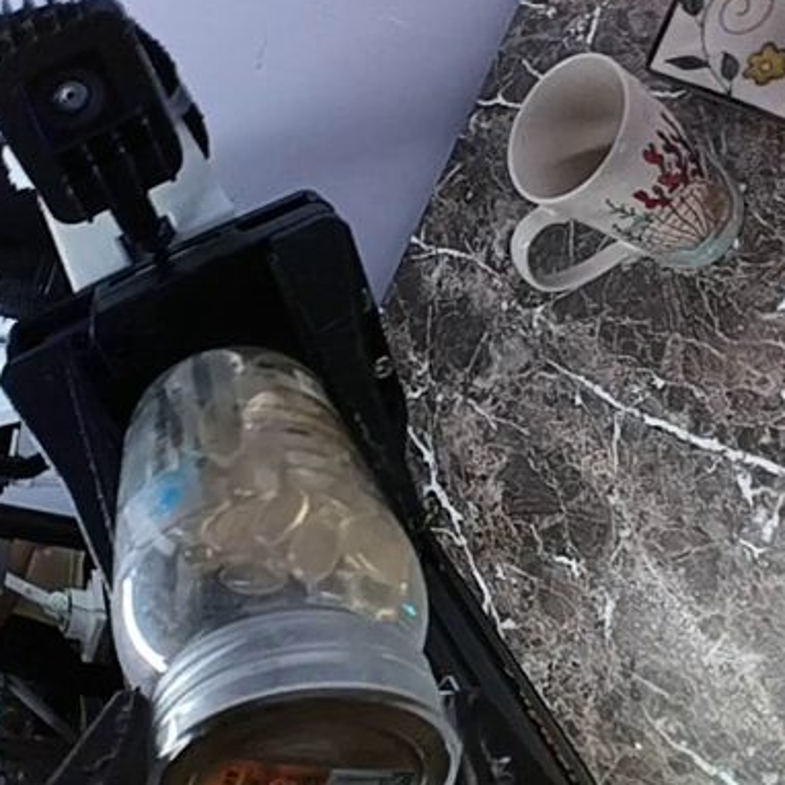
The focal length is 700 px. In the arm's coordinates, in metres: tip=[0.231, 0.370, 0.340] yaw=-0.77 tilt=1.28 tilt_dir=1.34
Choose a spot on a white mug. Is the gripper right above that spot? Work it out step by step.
White mug: at (570, 128)
Going straight down, the gripper lands at: (299, 724)
Offset right in the image: about -0.055 m (measured in the arm's xy plane; from this camera angle, the point appears right of the landing spot)
Offset up in the image: about 0.312 m
Image right, in the arm's axes = (cos(yaw), sin(yaw)) = (cos(-0.77), sin(-0.77)) = (0.718, -0.696)
Image up, in the arm's axes = (-sin(yaw), cos(yaw)) = (0.696, 0.718)
Move = offset right * image right + offset up * image up = -0.055 * (0.718, -0.696) + 0.312 * (0.696, 0.718) = (0.178, 0.262) m
Goal = tip + move = (0.231, 0.370) + (0.178, 0.262) = (0.409, 0.632) m
Length of the move = sqrt(0.178^2 + 0.262^2) = 0.317 m
Lined up (within 0.02 m)? 0.317 >= 0.02, so no
